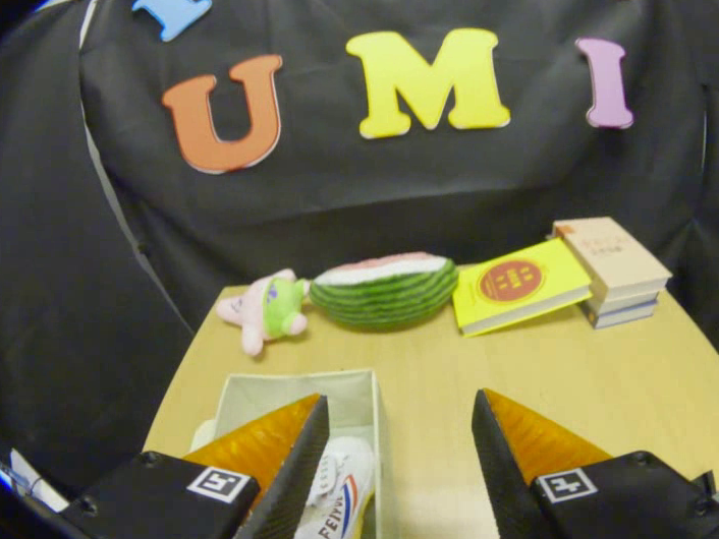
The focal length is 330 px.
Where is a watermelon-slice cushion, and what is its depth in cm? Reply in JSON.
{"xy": [385, 289], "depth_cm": 58.3}
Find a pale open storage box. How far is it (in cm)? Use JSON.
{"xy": [352, 387], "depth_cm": 36.7}
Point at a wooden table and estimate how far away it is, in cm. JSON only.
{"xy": [607, 387], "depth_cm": 45.9}
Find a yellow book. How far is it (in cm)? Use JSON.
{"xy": [520, 284], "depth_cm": 63.4}
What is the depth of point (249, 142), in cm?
66.0
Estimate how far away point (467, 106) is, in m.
0.661
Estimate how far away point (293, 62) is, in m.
0.564
